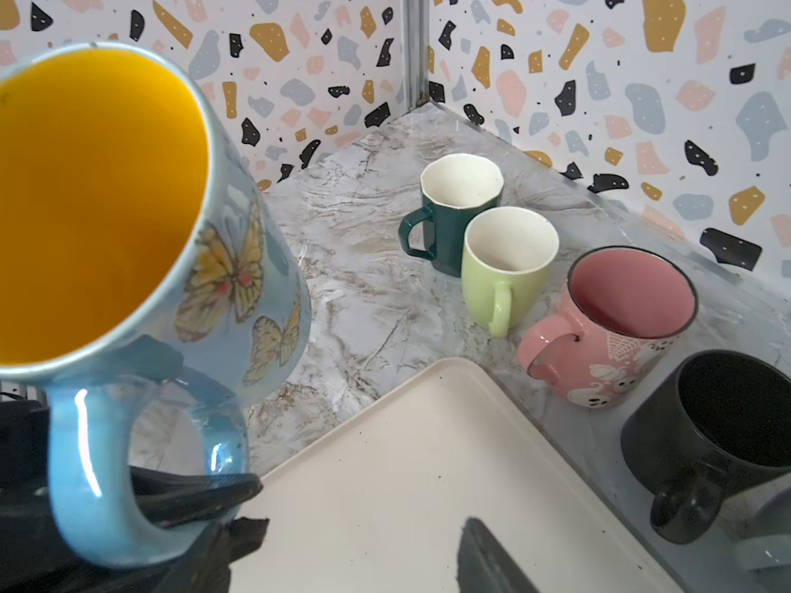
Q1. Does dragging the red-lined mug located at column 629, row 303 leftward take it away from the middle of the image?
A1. No

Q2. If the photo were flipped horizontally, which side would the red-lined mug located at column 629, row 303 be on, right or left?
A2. Left

